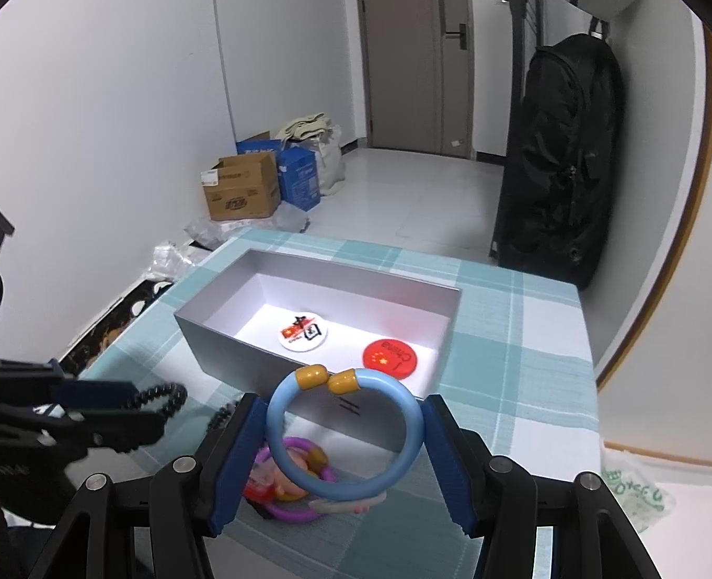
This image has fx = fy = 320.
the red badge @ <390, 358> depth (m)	0.235
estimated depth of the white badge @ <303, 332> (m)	0.262
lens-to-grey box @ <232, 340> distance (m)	0.183
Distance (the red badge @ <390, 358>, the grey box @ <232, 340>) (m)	0.115
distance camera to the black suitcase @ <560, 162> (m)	0.342
